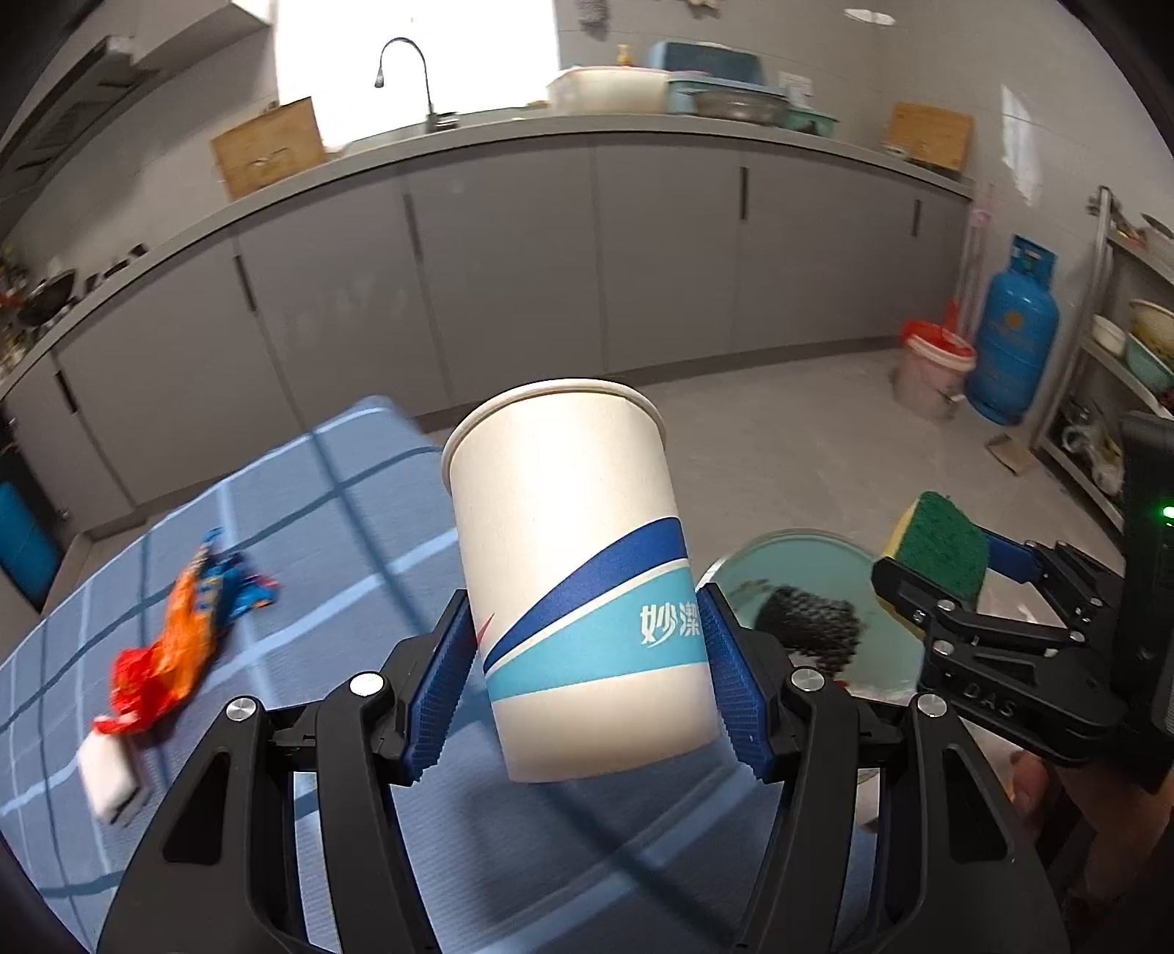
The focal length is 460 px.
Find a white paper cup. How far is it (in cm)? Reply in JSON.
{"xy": [573, 558], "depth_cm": 8.9}
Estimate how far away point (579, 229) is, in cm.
95.1
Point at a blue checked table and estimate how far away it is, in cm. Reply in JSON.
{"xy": [309, 514], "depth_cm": 29.6}
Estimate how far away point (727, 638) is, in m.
0.089
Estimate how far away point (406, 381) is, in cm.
108.2
